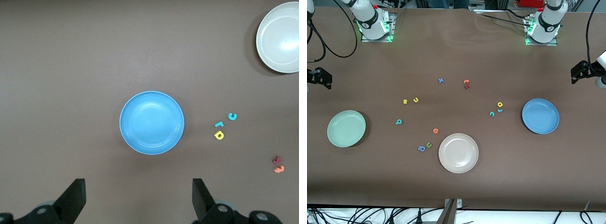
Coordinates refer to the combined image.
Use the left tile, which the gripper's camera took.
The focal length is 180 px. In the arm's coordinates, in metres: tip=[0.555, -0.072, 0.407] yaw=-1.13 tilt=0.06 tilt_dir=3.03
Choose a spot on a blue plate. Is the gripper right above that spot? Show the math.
Blue plate: pixel (152, 122)
Where the gripper would land: (151, 115)
Gap right in the image ≈ 0.001 m
Gap up in the image ≈ -0.019 m
Image right, in the arm's axes = (cos(yaw), sin(yaw)) = (cos(-1.13), sin(-1.13)) = (0.427, -0.904)
Image up, in the arm's axes = (-sin(yaw), cos(yaw)) = (0.904, 0.427)
Move = gap right × image right + gap up × image up = 0.001 × (0.427, -0.904) + (-0.019) × (0.904, 0.427) = (-0.017, -0.009) m
Goal = tip + move = (0.555, -0.072) + (-0.017, -0.009) = (0.538, -0.081) m
Distance to move = √((-0.017)² + (-0.009)²) = 0.019 m
Lined up (within 0.02 m)? 0.019 < 0.02, so yes
